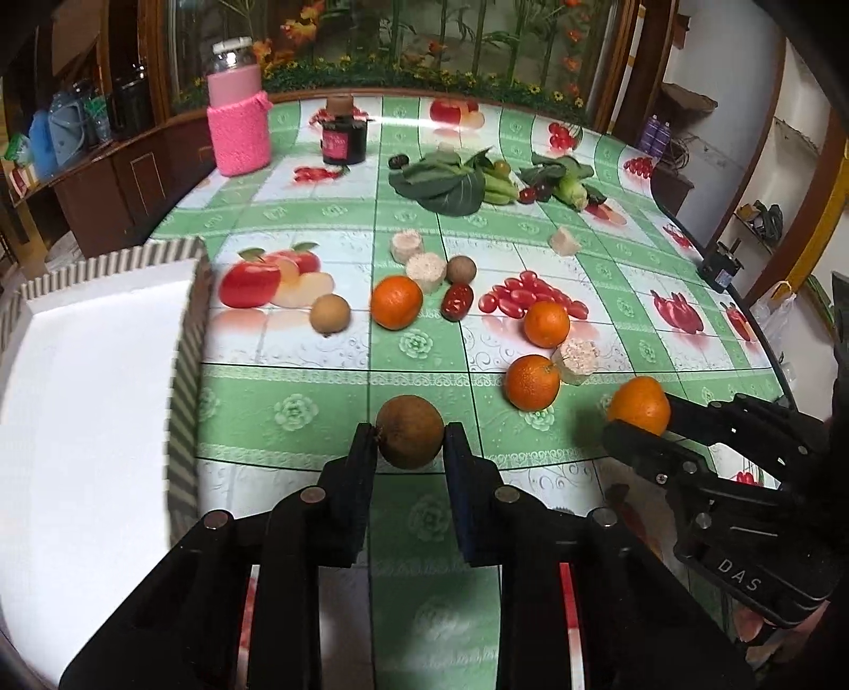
Input: Answer false or true: the brown round fruit at (411, 427) would be the longer one if set beside the dark jar at (343, 132).
Output: false
Input: If a camera's view just spans the dark jar at (343, 132), would the brown round fruit at (411, 427) at that same distance fit inside it too?
Output: yes
